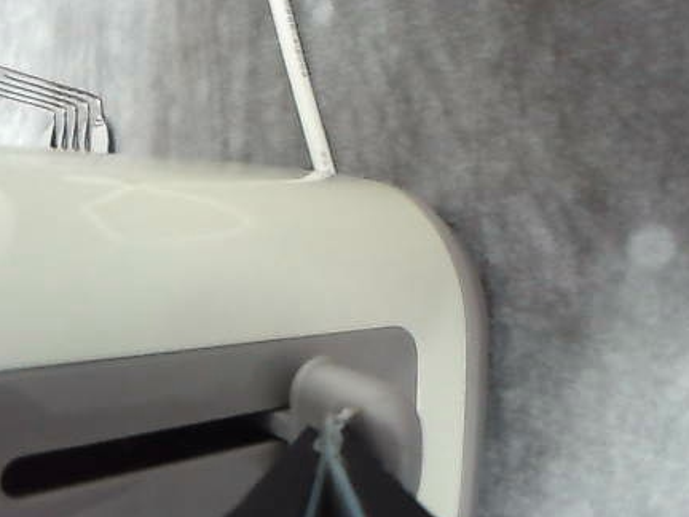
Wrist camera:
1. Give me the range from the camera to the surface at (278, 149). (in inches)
11.6 in
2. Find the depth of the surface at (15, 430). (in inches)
4.5 in
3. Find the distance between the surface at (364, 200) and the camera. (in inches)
7.5 in
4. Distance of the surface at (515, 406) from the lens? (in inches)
8.1 in
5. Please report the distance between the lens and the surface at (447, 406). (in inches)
7.2 in
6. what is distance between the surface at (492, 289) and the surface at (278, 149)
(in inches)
4.7 in
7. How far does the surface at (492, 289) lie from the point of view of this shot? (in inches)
8.4 in
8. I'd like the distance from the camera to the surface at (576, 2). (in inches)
7.5 in
